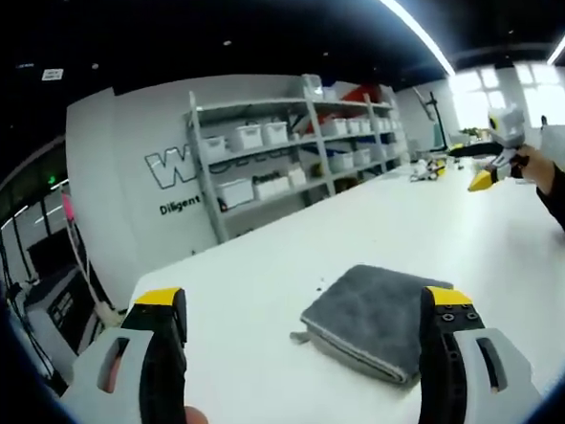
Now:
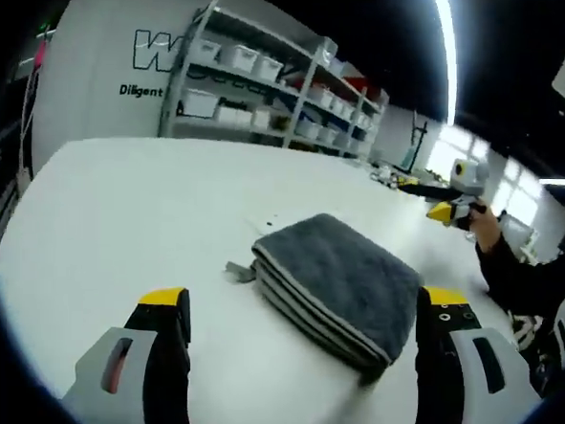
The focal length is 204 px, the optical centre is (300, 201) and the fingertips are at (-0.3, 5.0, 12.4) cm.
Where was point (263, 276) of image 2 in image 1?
[313, 335]
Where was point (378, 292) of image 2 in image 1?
[398, 319]
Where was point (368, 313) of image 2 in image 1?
[389, 341]
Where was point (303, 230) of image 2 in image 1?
[335, 290]
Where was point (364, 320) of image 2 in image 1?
[385, 347]
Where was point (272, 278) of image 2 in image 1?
[318, 335]
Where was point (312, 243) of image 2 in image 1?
[343, 298]
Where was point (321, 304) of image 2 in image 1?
[351, 345]
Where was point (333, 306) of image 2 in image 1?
[359, 344]
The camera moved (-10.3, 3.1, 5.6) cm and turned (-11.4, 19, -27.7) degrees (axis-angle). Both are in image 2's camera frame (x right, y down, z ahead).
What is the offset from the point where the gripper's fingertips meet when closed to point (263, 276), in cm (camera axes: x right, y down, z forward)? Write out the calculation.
In image 1: (313, 335)
Lens distortion: too large to triangulate
Depth ≈ 19.5 cm
Right of the camera ≈ -3.8 cm
Down from the camera ≈ 7.6 cm
Offset = (right, down, depth) - fingertips = (-3.8, 7.6, 19.5) - (-0.3, 5.0, 12.4) = (-3.5, 2.6, 7.1) cm
Would closing now pinch that exact spot? no
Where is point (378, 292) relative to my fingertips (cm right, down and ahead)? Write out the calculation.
In image 1: (398, 319)
Lens distortion: large, but it mostly cancels out here
Without the rotation = (398, 319) rotated by (11.4, -19, 27.7) degrees = (275, 278)
Disparity in x = 275 - 378 = -103 px
Pixels from centre = 275 - 300 = -25 px
Depth = (focal length * move right - pixels from centre * move ahead) / disparity = (204 * (-10.3) - (-25) * 5.6) / (-103) = (-2101.2 - (-140)) / (-103) = -1961.2 / (-103) = 19.0 cm
Right of the camera ≈ 8.2 cm
Down from the camera ≈ 9.7 cm
Offset = (right, down, depth) - fingertips = (8.2, 9.7, 19.0) - (-0.3, 5.0, 12.4) = (8.5, 4.7, 6.6) cm
Would closing now pinch that exact spot? no
